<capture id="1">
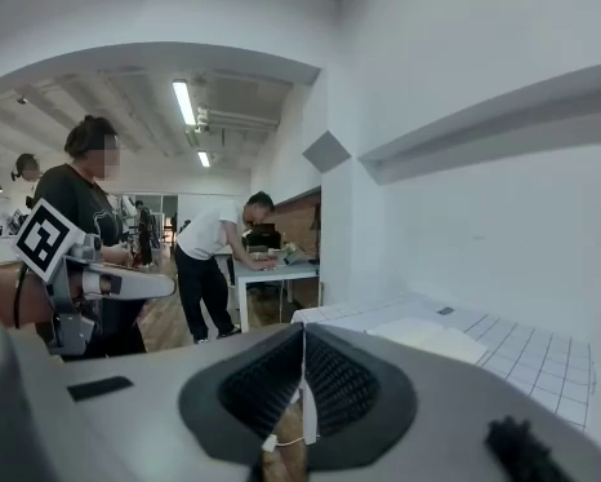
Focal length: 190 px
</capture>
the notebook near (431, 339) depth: 45.9 centimeters.
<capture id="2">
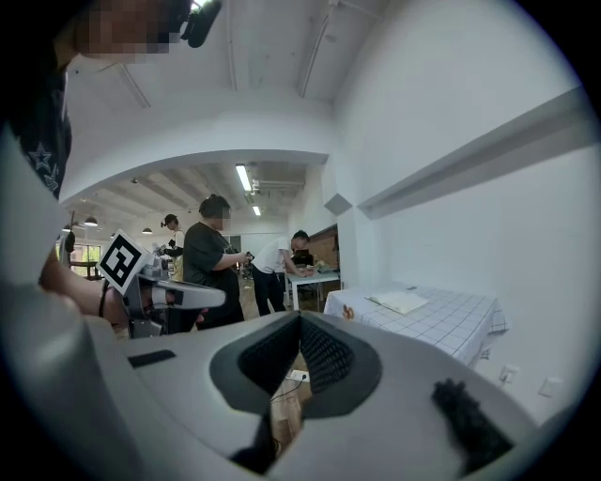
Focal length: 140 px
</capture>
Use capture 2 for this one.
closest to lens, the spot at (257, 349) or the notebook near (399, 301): The spot at (257, 349).
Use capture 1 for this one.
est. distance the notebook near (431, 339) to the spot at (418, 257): 48.2 centimeters.
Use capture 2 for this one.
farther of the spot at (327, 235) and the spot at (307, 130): The spot at (327, 235).
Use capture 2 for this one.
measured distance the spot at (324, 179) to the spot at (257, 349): 179.8 centimeters.
